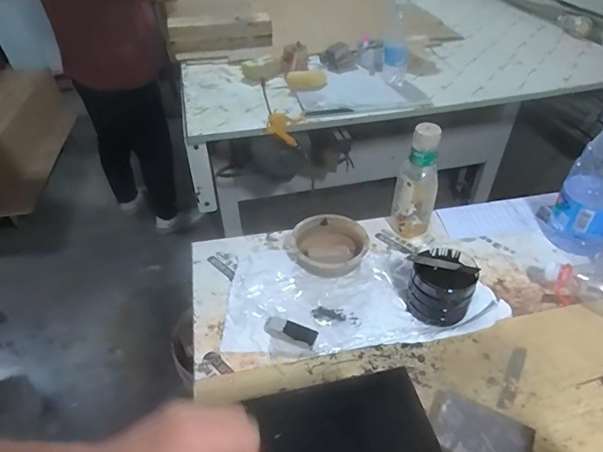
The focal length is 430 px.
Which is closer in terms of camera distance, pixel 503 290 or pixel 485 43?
pixel 503 290

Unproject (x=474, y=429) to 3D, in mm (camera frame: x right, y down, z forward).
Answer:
(194, 229, 485)

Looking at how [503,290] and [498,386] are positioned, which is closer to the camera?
[498,386]

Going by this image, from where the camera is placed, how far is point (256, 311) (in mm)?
664

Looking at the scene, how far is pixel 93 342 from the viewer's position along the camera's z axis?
175.6 cm

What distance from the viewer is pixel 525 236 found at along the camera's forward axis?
2.615 ft

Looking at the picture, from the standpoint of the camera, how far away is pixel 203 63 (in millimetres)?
1408

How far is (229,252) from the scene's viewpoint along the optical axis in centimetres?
76.8

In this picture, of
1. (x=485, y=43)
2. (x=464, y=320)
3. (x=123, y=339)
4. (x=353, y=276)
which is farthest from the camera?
(x=123, y=339)

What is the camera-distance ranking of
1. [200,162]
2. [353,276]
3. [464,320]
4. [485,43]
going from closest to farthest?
[464,320]
[353,276]
[200,162]
[485,43]

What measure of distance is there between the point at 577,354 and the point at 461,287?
0.593ft

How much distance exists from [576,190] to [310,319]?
1.631 feet

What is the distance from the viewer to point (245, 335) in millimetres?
636

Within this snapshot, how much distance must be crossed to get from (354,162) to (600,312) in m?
1.218

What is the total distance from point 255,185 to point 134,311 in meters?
0.735

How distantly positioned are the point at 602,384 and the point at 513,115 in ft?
5.069

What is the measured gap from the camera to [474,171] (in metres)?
2.066

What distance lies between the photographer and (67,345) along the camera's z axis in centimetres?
175.1

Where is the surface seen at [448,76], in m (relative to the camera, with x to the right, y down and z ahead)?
(0.456, -0.465, 1.339)

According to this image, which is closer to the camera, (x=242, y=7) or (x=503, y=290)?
(x=503, y=290)

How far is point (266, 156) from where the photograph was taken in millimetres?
1214

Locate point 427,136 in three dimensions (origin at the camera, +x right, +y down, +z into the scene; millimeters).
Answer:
(197, -141, 674)

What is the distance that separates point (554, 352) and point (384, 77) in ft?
3.006
